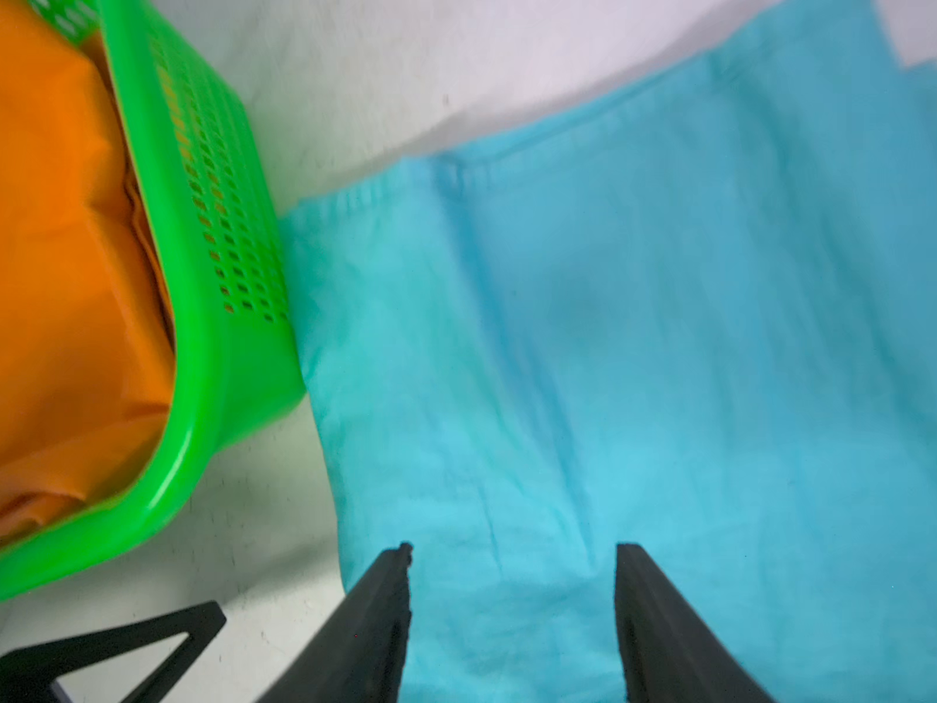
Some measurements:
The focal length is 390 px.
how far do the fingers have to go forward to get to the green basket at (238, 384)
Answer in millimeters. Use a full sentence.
Moving straight along its axis, the tool tip reaches the level of the green basket at (238, 384) after 76 mm.

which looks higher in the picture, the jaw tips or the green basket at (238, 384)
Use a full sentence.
The green basket at (238, 384) is higher in the picture.

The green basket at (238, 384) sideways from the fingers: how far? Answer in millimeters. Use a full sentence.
Taken left-right from the claw, the green basket at (238, 384) is located 113 mm left.

